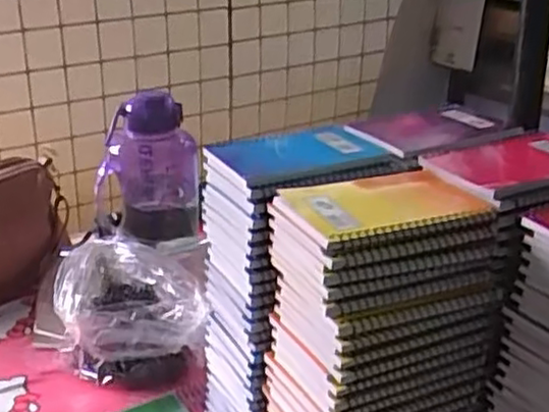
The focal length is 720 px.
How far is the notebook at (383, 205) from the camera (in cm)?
50.8
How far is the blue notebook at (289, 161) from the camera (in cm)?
59.1
